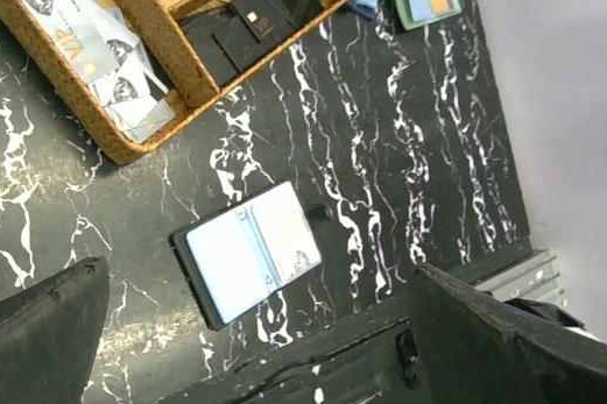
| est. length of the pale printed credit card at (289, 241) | 94 millimeters |
